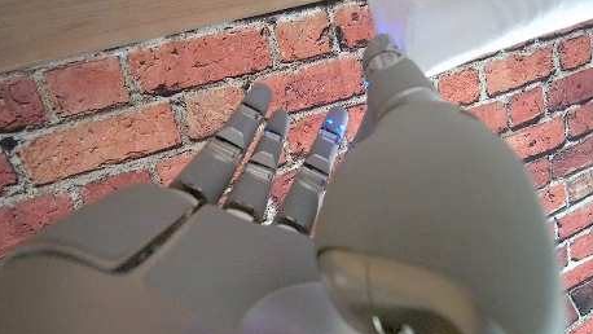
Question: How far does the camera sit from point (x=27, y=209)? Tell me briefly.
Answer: Around 39.3 centimeters.

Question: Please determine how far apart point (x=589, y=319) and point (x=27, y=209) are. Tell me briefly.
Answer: Around 115.4 centimeters, point to point.

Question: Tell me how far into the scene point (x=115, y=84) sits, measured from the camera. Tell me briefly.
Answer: 39.6 centimeters.

